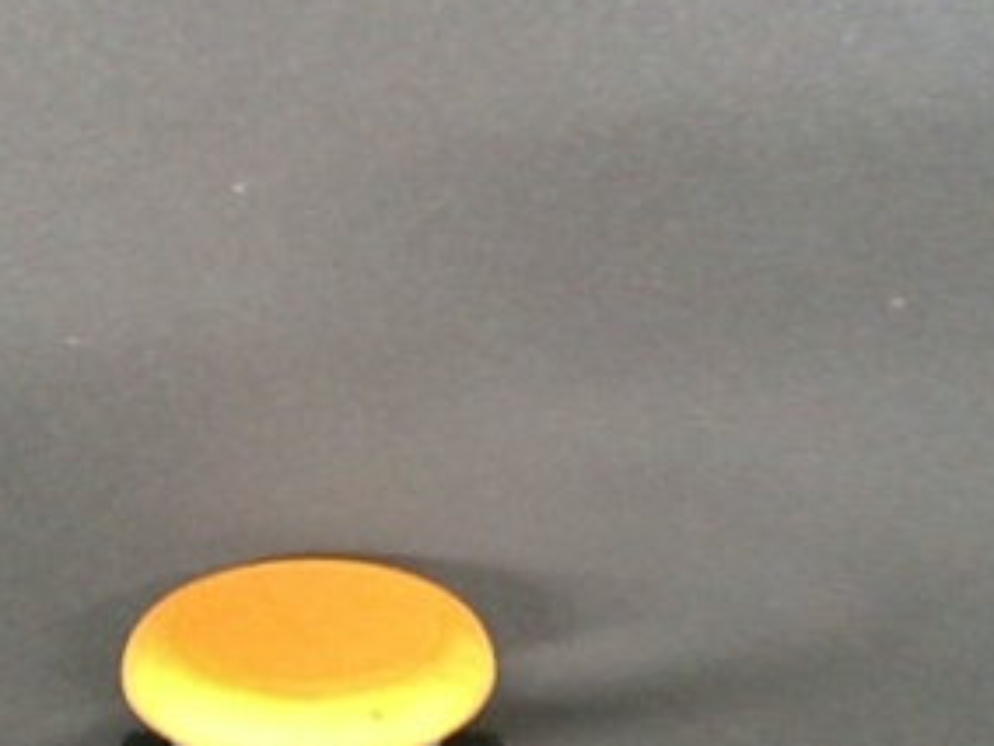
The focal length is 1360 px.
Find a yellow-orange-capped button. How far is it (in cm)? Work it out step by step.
Pixel: (302, 674)
Edges: (124, 674), (491, 674)
Span in the image = 491 - 124 = 367 px
Physical span: about 3.9 cm
Depth = focal length * physical span / span in the image = 1360 * 3.9 / 367 = 14.5 cm
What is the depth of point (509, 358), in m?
0.159
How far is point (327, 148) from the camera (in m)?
0.153
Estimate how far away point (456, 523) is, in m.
0.163
